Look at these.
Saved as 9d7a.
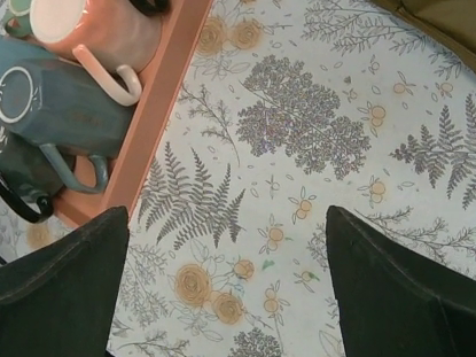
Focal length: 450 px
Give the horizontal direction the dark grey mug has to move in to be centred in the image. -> right
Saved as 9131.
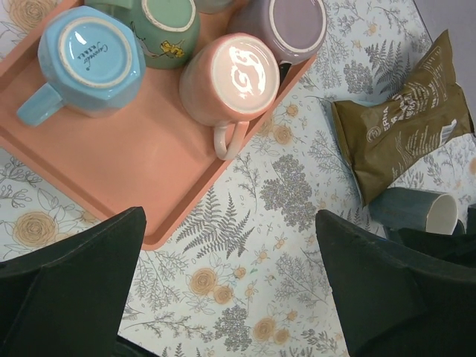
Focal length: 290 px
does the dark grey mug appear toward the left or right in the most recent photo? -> right
